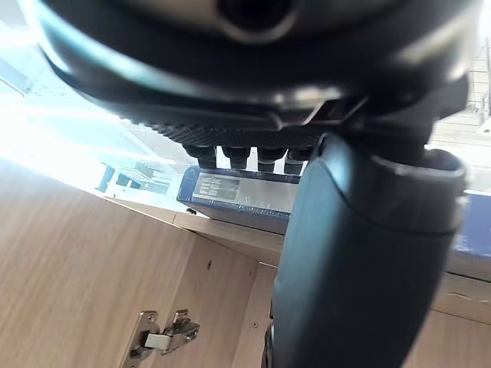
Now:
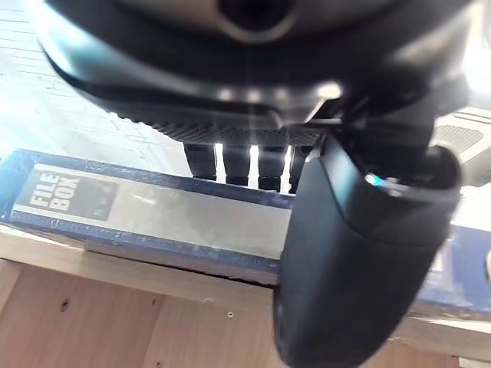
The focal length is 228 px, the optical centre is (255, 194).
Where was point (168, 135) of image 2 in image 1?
on the gripper
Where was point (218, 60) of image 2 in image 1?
on the gripper
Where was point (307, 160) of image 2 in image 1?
on the gripper
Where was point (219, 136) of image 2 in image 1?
on the gripper
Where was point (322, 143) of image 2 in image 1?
on the gripper
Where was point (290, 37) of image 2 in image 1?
on the gripper
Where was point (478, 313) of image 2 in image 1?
out of view
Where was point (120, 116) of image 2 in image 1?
on the gripper
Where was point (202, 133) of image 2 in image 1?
on the gripper
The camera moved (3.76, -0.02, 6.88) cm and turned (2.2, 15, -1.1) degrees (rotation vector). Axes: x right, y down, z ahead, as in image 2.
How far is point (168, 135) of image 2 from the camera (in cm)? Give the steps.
In image 1: it moves with the camera, so can't triangulate
Depth ~ 8.1 cm
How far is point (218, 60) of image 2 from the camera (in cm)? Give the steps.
In image 1: it moves with the camera, so can't triangulate
Depth ~ 4.5 cm
